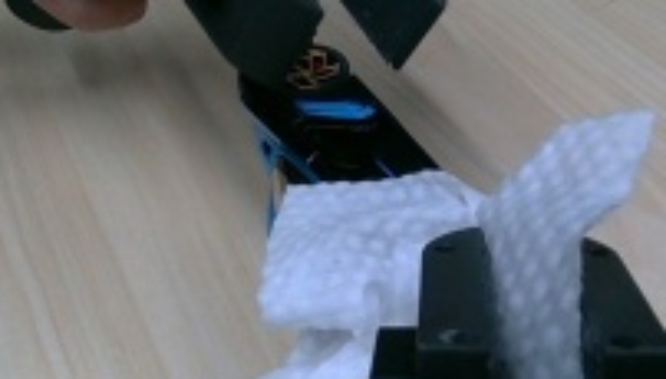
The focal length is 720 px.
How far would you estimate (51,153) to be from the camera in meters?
0.27

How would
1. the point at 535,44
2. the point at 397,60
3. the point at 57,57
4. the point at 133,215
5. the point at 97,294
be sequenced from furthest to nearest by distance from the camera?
the point at 57,57
the point at 535,44
the point at 133,215
the point at 97,294
the point at 397,60

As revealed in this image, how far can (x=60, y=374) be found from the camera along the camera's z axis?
19.7 centimetres

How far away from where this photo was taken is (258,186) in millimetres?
244

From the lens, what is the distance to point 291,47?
157 mm

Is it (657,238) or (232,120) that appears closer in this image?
(657,238)

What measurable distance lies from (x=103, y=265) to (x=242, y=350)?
5.6 centimetres

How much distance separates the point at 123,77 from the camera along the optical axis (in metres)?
0.30

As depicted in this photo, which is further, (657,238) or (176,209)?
(176,209)

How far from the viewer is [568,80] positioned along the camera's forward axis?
27.0 cm

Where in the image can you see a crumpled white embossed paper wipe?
(403,275)

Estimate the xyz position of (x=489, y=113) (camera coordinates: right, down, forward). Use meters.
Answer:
(0.058, -0.028, 0.260)

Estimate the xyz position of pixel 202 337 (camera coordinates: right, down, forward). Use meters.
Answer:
(-0.035, 0.041, 0.201)

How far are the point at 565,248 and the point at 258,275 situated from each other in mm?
145

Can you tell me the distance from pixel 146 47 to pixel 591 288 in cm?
26.4

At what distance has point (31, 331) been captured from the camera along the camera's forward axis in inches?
8.25

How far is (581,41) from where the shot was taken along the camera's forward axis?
28.9 cm

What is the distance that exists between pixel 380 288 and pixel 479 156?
6.12 inches
